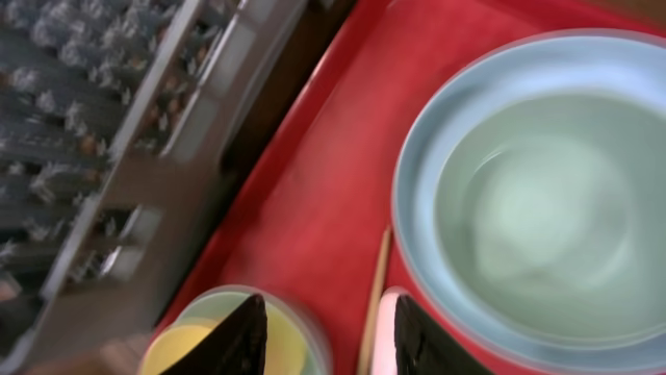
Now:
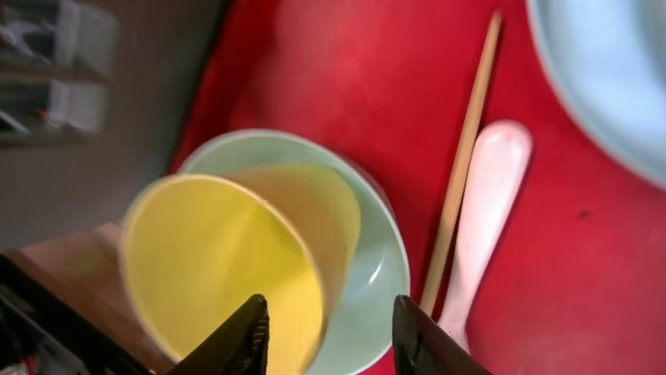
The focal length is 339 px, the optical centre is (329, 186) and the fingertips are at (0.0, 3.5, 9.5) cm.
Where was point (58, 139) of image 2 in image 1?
[102, 285]
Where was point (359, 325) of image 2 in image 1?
out of view
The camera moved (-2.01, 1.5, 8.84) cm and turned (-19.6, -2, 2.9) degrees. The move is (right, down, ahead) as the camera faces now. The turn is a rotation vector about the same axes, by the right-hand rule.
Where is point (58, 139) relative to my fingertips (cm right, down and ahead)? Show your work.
In image 1: (102, 285)
Lens distortion: small
Corrected for the turn = (102, 285) rotated by (19.6, 2, -2.9) degrees = (130, 176)
Disparity in x = 130 - 58 = 72 px
Pixels from centre = 130 - 329 = -199 px
Depth = (focal length * move right - pixels from centre * move ahead) / disparity = (339 * (-2.01) - (-199) * 8.84) / 72 = (-681.39 - (-1759.16)) / 72 = 1077.77 / 72 = 15.0 cm
Right of the camera ~ -12.2 cm
Down from the camera ~ -2.1 cm
Offset = (right, down, depth) - fingertips = (-12.2, -2.1, 15.0) - (0.0, 3.5, 9.5) = (-12.2, -5.6, 5.5) cm
Would the fingertips close on that exact spot? no
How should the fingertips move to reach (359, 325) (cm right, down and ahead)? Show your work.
In image 1: out of view, so can't triangulate
Estimated depth ~ 17.2 cm
Right of the camera = (x - centre x) * depth / focal length = (359 - 329) * 17.2 / 339 = 1.5 cm
Down from the camera = (y - centre y) * depth / focal length = (325 - 186) * 17.2 / 339 = 7.1 cm
Offset = (right, down, depth) - fingertips = (1.5, 7.1, 17.2) - (0.0, 3.5, 9.5) = (1.5, 3.6, 7.7) cm
Would the fingertips close on that exact spot? no
